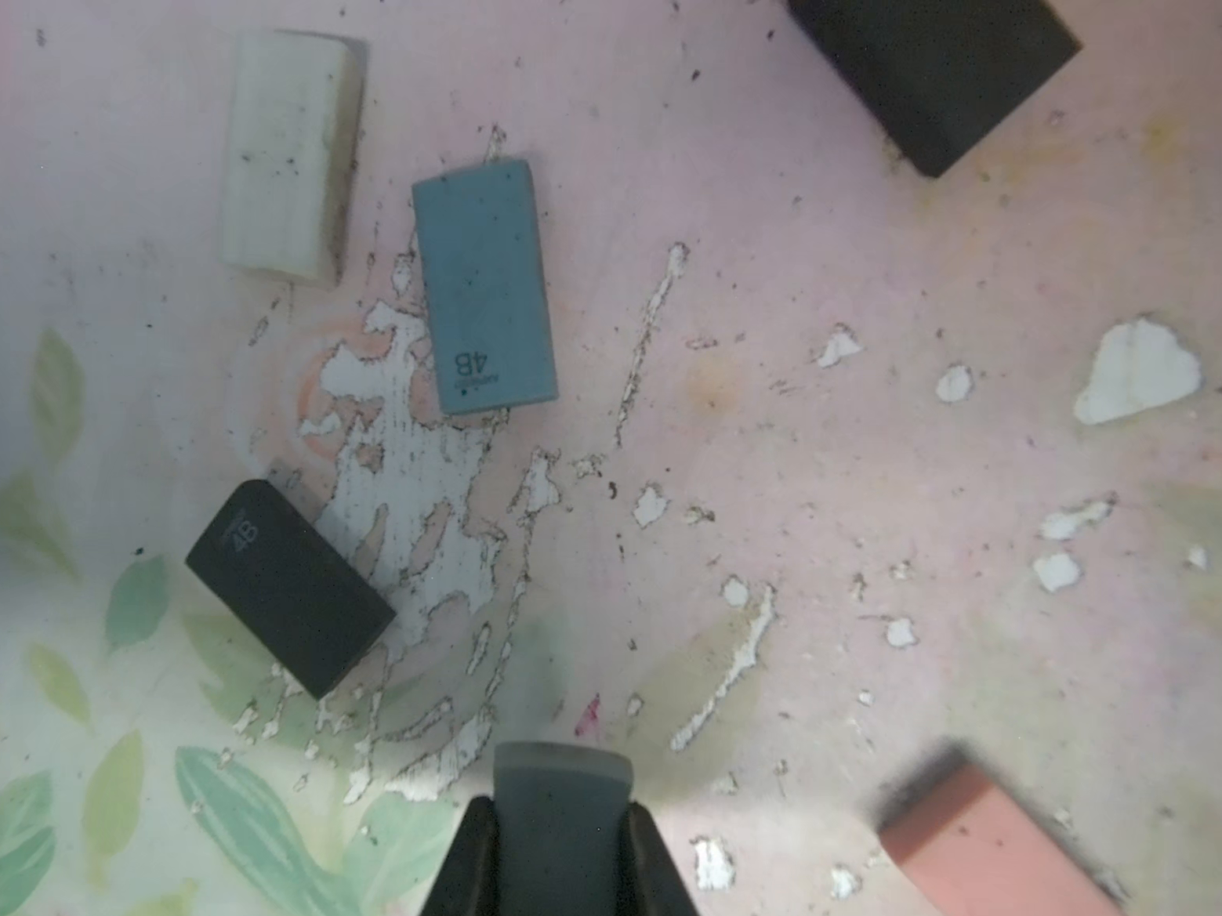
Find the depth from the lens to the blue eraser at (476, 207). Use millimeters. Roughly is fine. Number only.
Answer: 104
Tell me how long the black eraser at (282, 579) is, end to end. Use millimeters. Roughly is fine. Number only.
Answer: 44
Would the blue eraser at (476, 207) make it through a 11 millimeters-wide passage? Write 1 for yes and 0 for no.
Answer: 0
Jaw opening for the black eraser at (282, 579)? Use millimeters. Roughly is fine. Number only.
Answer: 25
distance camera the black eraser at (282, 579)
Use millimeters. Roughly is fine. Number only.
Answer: 117
